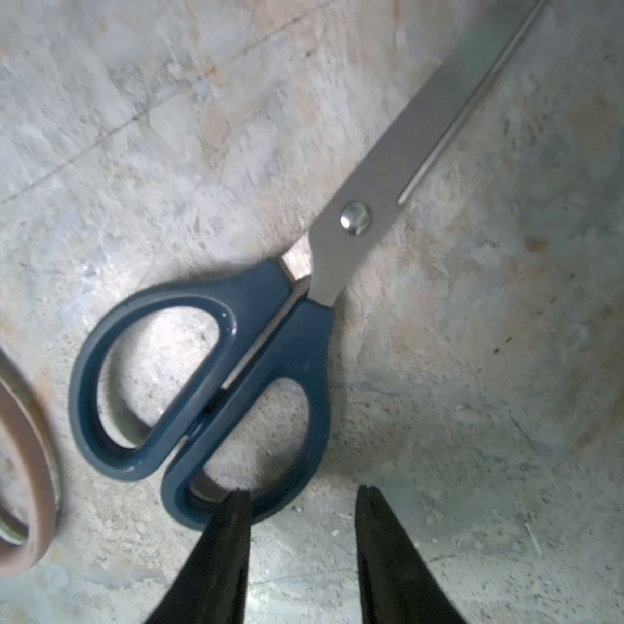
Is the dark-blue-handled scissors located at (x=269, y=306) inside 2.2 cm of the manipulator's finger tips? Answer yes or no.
no
